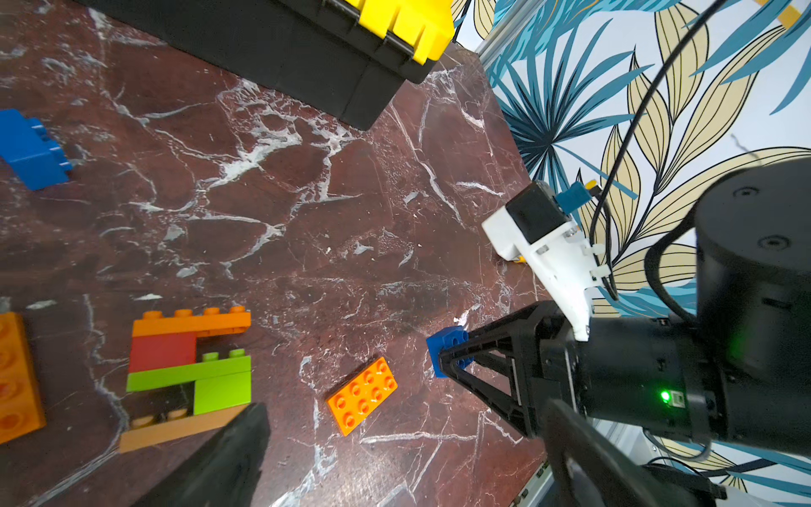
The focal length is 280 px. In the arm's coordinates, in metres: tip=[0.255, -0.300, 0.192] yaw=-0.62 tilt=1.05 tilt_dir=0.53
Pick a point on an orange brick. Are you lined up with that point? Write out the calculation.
Orange brick: pixel (370, 388)
Going straight down, the gripper lands at: (273, 405)
Error right in the image: about 0.080 m
Error up in the image: about 0.014 m
Image right, in the arm's axes = (cos(yaw), sin(yaw)) = (cos(-0.62), sin(-0.62)) = (0.814, -0.581)
Image up, in the arm's axes = (-sin(yaw), cos(yaw)) = (0.581, 0.814)
Move = error right * image right + error up * image up = 0.080 * (0.814, -0.581) + 0.014 * (0.581, 0.814) = (0.073, -0.035) m
Goal = tip + move = (0.255, -0.300) + (0.073, -0.035) = (0.328, -0.335) m
Distance to move = sqrt(0.073^2 + (-0.035)^2) = 0.081 m
Lined up (within 0.02 m)? 0.081 >= 0.02, so no
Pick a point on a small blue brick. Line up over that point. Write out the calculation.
Small blue brick: pixel (452, 335)
Going straight down, the gripper lands at: (273, 405)
Error right in the image: about 0.114 m
Error up in the image: about 0.051 m
Image right, in the arm's axes = (cos(yaw), sin(yaw)) = (cos(-0.62), sin(-0.62)) = (0.814, -0.581)
Image up, in the arm's axes = (-sin(yaw), cos(yaw)) = (0.581, 0.814)
Move = error right * image right + error up * image up = 0.114 * (0.814, -0.581) + 0.051 * (0.581, 0.814) = (0.122, -0.025) m
Goal = tip + move = (0.255, -0.300) + (0.122, -0.025) = (0.377, -0.325) m
Distance to move = sqrt(0.122^2 + (-0.025)^2) = 0.125 m
Lined up already (within 0.02 m)? 0.125 >= 0.02, so no
